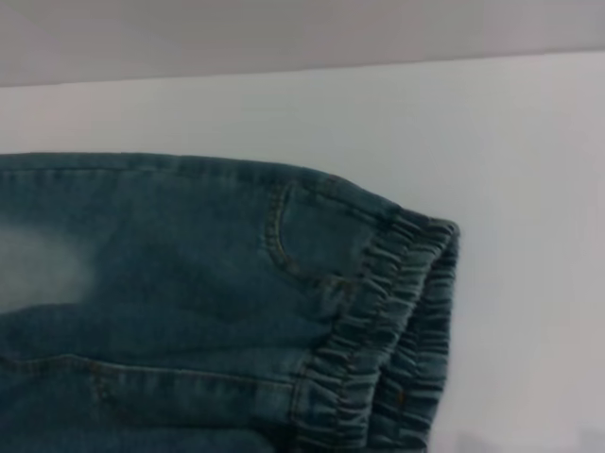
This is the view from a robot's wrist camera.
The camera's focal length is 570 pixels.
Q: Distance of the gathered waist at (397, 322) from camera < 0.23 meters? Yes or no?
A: no
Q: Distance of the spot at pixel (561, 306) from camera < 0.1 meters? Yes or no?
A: no
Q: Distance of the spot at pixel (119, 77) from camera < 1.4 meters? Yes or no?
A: yes
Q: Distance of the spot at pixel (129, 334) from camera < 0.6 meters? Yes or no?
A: yes
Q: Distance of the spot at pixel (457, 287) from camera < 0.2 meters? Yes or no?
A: no
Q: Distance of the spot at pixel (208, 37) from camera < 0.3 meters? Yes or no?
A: no
